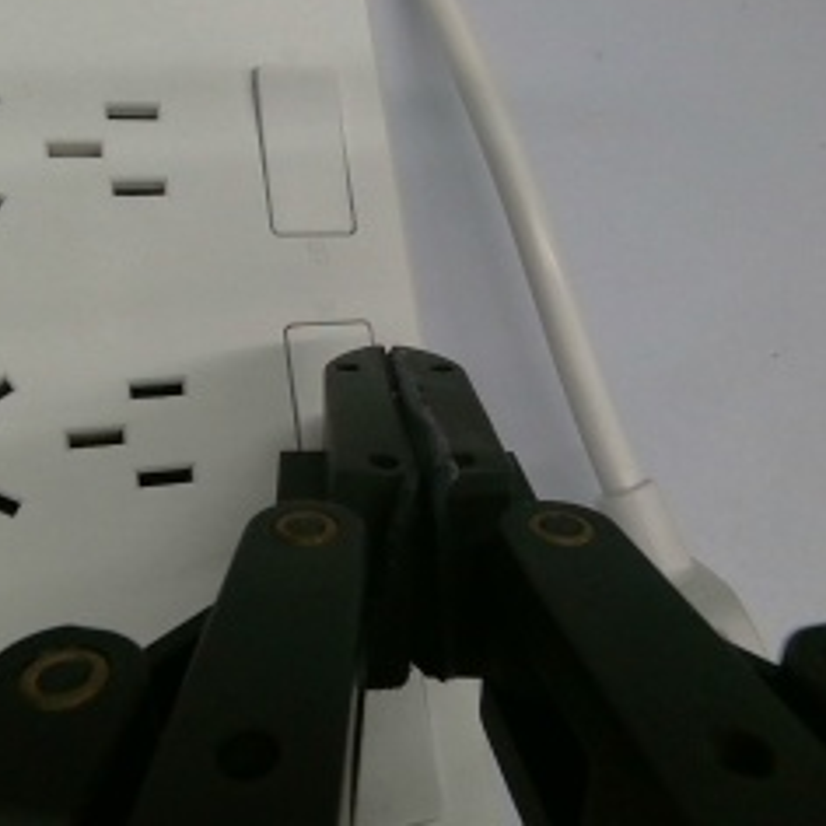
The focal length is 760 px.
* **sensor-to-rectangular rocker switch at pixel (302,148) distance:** 12cm.
